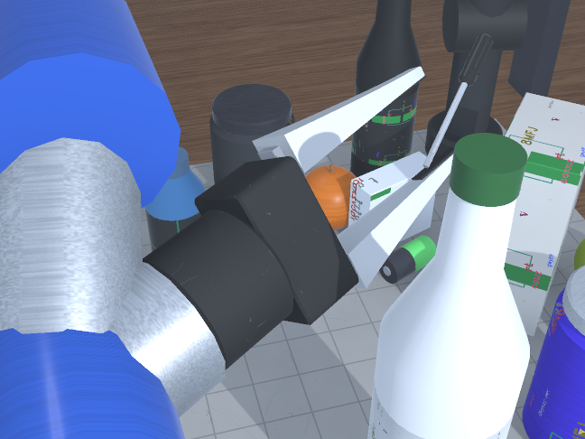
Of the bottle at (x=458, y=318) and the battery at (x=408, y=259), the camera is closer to the bottle.
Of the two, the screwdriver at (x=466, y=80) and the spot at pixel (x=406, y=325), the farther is the screwdriver at (x=466, y=80).
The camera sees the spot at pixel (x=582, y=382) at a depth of 0.493 meters.
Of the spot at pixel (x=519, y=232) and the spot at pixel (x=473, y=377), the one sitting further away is the spot at pixel (x=519, y=232).
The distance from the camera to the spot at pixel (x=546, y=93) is 2.561 meters.
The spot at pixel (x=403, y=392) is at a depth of 0.383 meters.
